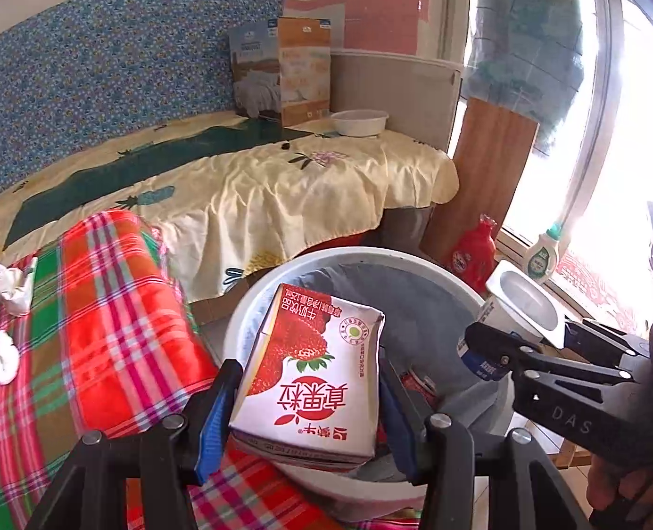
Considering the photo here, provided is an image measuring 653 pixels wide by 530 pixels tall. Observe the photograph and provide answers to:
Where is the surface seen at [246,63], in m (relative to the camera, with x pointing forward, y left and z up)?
(1.059, 0.344, 0.935)

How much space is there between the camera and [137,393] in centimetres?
15.7

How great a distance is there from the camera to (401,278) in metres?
0.31

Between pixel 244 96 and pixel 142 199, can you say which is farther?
pixel 244 96

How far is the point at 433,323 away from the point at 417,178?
637 mm

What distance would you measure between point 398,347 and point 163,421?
0.984 ft

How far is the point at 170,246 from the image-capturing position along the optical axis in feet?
1.62

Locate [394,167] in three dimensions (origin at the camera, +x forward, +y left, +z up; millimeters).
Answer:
(782, -197, 282)

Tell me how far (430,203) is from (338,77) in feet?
2.56

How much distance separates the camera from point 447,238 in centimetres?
111.5

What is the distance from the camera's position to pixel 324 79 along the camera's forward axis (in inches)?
44.71

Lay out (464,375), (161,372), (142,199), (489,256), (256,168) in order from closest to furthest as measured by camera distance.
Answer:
(161,372), (464,375), (142,199), (256,168), (489,256)

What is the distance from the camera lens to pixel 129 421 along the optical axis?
139 mm

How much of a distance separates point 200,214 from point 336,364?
19.58 inches

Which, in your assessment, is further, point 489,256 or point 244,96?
point 244,96

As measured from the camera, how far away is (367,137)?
102.4 cm

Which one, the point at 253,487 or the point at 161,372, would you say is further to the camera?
the point at 161,372

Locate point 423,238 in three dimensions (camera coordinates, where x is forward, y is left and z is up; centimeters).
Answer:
(121.0, -42.0, 11.9)

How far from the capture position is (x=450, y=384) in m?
0.26

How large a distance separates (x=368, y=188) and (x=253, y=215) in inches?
12.16

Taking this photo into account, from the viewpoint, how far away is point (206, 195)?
553 mm

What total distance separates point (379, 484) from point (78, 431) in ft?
0.68

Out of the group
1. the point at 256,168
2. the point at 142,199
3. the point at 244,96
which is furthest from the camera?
the point at 244,96
